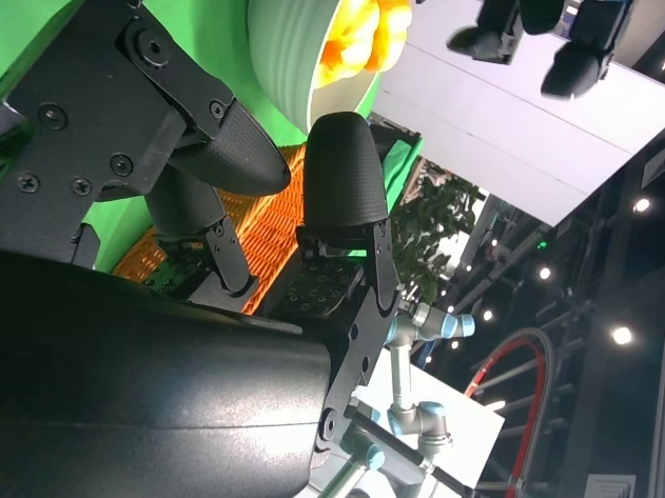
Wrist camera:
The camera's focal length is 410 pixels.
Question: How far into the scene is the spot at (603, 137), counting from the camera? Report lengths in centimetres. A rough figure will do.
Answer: I'd estimate 221 centimetres.

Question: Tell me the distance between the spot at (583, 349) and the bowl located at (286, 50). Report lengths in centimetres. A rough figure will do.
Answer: Estimated: 462 centimetres.

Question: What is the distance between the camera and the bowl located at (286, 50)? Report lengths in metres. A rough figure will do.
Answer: Estimated at 0.33 metres.

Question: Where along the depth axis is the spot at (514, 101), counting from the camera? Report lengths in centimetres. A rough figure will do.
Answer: 234 centimetres or so.

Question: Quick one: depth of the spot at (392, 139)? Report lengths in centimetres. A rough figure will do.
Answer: The camera is 126 centimetres from the spot at (392, 139).

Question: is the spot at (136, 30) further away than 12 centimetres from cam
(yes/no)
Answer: no

